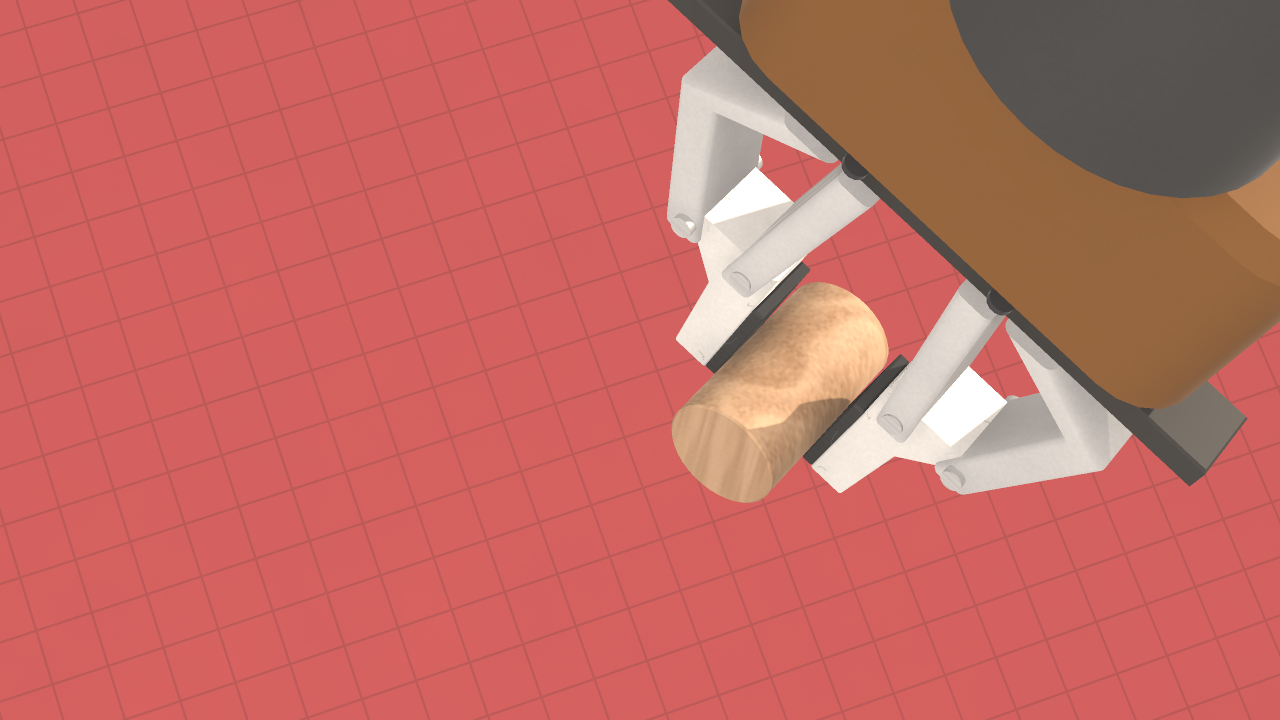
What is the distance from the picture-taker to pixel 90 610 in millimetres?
1405

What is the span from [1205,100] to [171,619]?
3.608 ft

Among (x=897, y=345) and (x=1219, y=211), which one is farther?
(x=897, y=345)

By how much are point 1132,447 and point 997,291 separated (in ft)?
3.486

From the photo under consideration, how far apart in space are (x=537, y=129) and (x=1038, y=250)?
3.557 ft

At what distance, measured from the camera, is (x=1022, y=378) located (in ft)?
4.875

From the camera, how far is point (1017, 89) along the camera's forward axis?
38.9cm

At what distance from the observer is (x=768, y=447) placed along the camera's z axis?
497 millimetres

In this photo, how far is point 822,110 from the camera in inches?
17.39

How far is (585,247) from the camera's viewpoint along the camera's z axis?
148.5 cm

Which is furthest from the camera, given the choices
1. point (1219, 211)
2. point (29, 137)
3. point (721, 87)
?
point (29, 137)

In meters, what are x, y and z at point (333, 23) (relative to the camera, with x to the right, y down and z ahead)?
(-0.177, -0.194, 1.509)

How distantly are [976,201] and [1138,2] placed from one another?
73mm

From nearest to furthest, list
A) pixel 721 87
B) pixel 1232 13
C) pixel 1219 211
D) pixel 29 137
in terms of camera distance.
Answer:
pixel 1232 13 → pixel 1219 211 → pixel 721 87 → pixel 29 137

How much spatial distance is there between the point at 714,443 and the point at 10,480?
38.76 inches

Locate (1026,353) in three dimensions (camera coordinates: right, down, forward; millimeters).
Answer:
(67, -1, 453)

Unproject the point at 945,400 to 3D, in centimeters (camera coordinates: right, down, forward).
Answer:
(5.7, 0.8, 48.7)

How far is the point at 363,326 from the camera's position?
1.461 m

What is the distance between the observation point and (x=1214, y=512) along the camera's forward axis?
147.4 centimetres

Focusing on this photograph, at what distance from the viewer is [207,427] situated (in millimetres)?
1438

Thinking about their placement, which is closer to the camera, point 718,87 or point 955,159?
point 955,159

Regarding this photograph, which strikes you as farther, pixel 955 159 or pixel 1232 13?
pixel 955 159

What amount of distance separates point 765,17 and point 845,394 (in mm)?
100
